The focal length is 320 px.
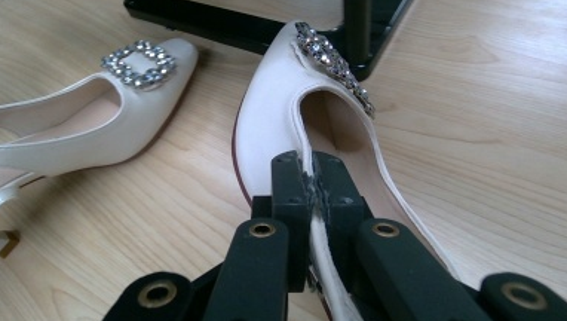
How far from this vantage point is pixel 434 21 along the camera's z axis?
25.0 cm

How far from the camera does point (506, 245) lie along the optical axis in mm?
170

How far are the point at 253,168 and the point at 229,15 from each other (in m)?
0.20

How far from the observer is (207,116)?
25.3 cm

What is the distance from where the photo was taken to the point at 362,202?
3.17 inches

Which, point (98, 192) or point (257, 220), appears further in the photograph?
point (98, 192)

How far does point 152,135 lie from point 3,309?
153 millimetres

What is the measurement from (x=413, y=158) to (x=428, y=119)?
31 millimetres

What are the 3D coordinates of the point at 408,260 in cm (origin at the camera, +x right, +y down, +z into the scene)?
(2.4, 1.9, 6.2)

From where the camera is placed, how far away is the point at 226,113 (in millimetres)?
251

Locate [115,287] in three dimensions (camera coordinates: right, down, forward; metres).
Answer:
(-0.109, 0.082, 0.205)

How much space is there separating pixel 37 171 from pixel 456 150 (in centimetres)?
26.2

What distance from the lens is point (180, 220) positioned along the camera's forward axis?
21.7 centimetres

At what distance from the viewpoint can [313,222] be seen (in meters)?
0.08

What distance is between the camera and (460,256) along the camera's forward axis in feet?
0.57

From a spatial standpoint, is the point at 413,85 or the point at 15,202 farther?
the point at 15,202

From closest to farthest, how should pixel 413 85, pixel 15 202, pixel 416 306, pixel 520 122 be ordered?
pixel 416 306 → pixel 520 122 → pixel 413 85 → pixel 15 202
